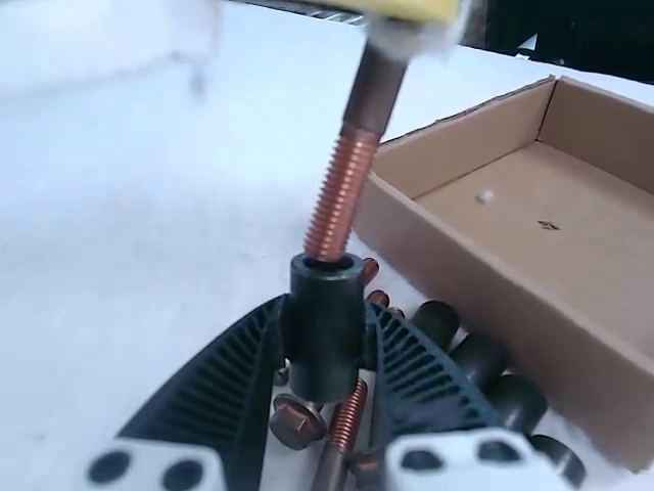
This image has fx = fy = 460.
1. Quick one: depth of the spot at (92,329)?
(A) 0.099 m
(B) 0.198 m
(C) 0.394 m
B
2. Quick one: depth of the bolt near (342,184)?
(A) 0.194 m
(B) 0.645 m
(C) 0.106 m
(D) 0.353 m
C
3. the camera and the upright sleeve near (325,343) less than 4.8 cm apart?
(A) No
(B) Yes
A
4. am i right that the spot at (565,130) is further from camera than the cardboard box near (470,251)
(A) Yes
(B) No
A
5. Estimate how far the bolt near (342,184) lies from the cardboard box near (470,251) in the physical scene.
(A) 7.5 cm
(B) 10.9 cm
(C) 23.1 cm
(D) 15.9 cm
A
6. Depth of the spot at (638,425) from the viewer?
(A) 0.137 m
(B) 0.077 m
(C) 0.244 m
A
